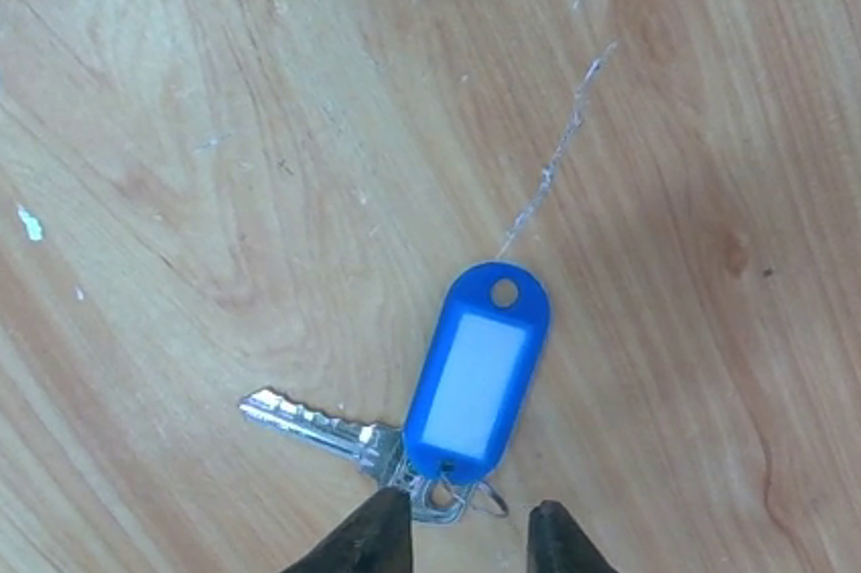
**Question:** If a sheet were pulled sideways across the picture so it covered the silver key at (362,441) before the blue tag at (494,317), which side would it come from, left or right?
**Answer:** left

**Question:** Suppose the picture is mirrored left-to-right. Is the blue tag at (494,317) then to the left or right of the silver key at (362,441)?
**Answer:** left

